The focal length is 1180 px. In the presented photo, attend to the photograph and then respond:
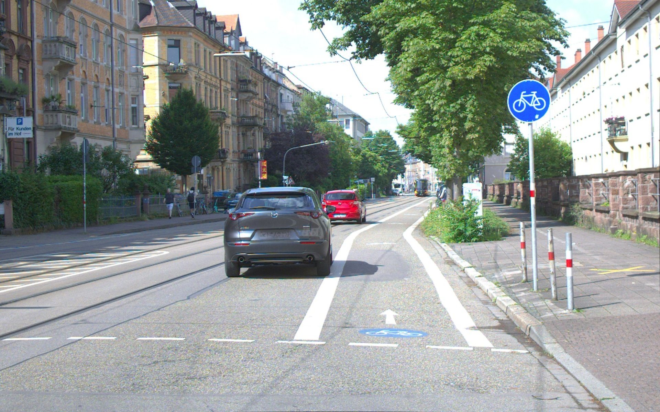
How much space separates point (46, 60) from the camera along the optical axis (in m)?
62.7

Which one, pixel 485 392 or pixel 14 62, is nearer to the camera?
pixel 485 392

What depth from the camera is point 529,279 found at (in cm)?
1782

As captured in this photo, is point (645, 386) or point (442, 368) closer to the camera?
point (645, 386)

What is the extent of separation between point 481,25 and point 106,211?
65.6 feet

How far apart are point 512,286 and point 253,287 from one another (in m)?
3.87

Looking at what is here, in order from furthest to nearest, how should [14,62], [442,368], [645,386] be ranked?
[14,62], [442,368], [645,386]

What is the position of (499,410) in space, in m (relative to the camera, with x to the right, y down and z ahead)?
(1.21, 1.46, 8.26)

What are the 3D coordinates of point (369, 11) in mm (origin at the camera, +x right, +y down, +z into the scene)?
(1607, -7344, 45743)

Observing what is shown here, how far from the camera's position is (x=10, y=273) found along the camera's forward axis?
22.5 m

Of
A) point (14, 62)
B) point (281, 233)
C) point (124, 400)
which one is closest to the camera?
point (124, 400)

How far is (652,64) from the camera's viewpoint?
61744 mm

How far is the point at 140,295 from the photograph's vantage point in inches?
664

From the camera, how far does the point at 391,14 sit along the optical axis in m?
43.0

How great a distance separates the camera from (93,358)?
1040 cm

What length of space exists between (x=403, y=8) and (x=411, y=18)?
75cm

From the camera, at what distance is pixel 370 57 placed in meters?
51.7

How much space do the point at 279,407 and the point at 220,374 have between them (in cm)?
155

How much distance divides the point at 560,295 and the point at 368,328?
371cm

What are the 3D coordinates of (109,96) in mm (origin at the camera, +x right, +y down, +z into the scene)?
(-13833, -6631, 74542)

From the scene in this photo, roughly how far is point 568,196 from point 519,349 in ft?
124

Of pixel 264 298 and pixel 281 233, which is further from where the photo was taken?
pixel 281 233

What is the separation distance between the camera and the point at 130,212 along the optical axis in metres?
57.2
